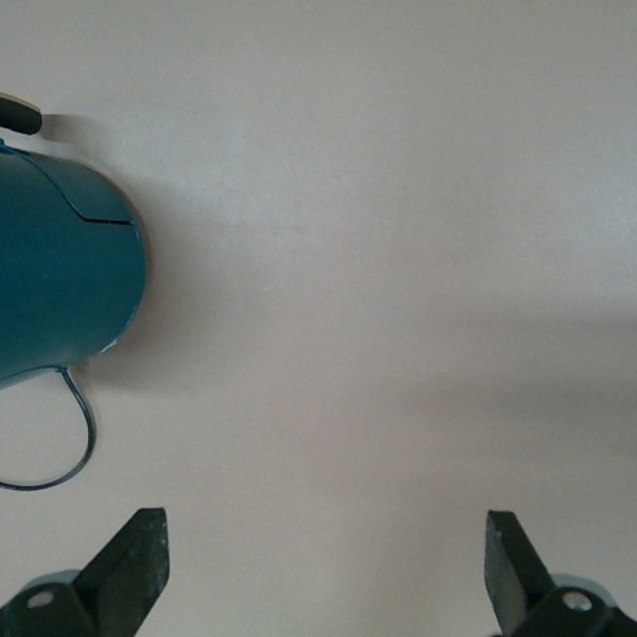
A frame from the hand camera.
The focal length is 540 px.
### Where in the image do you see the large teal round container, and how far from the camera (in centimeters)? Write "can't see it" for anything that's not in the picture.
<14, 264>, 39.5 centimetres

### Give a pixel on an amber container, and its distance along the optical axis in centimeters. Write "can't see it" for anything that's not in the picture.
can't see it

